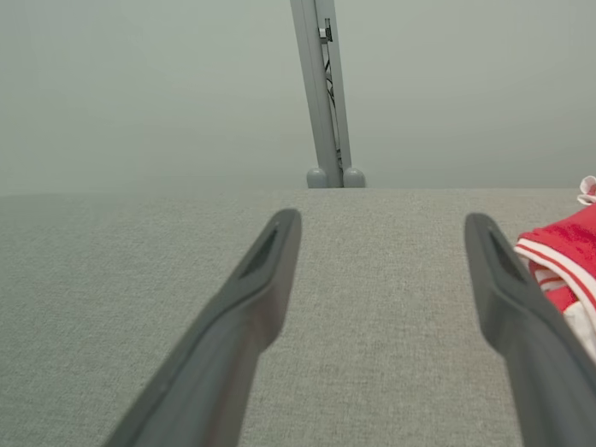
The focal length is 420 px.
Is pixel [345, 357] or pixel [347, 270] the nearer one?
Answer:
pixel [345, 357]
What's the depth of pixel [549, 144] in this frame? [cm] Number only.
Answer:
62.1
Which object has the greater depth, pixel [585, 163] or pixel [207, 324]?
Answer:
pixel [585, 163]
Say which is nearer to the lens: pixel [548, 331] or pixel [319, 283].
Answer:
pixel [548, 331]
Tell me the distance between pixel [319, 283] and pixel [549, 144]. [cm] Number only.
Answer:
51.9
